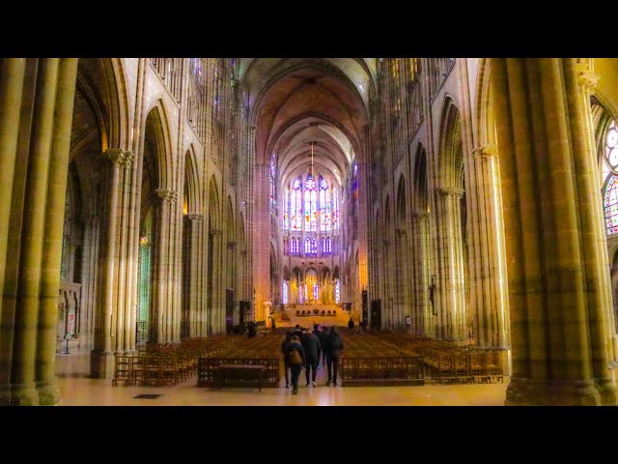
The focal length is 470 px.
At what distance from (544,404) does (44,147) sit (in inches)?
418

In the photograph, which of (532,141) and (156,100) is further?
(156,100)

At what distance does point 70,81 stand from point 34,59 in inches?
32.4

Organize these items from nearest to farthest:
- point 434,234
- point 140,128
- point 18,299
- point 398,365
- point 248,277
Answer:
point 18,299 → point 398,365 → point 140,128 → point 434,234 → point 248,277

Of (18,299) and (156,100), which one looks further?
(156,100)

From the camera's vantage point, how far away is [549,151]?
9297 millimetres

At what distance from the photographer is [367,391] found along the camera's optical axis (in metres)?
11.5

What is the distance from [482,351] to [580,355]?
23.3 feet

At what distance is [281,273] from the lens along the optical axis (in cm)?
7288

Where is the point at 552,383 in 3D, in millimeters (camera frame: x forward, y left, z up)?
(8617, -4453, -2760)

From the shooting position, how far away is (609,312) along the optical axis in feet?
36.6

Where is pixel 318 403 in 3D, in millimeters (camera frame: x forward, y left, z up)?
(9984, -194, -3627)

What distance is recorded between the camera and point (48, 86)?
9.62 meters

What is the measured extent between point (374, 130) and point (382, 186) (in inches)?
289

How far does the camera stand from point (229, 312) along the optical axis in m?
35.8

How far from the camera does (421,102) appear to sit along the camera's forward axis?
2469 cm

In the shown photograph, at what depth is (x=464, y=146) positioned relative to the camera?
1731 centimetres

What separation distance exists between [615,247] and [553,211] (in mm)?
22006

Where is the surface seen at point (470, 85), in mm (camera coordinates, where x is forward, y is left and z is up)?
(17141, -5875, 5314)

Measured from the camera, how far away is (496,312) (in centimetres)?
1587

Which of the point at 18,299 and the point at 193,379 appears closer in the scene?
the point at 18,299

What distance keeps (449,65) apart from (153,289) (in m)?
16.1

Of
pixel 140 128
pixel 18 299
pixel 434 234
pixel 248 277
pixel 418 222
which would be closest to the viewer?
pixel 18 299
